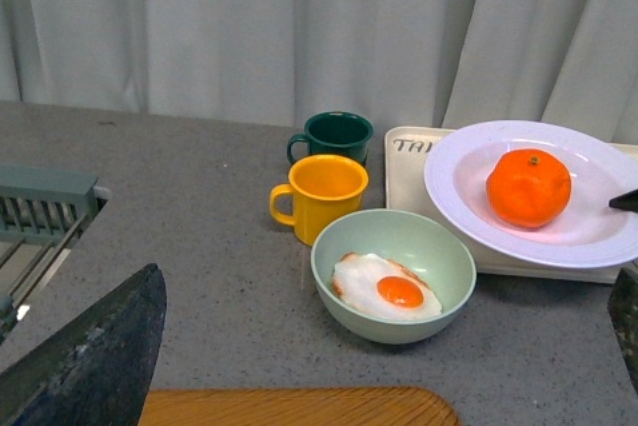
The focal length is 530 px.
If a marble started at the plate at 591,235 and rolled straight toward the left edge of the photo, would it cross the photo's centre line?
Yes.

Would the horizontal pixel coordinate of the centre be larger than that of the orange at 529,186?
No.

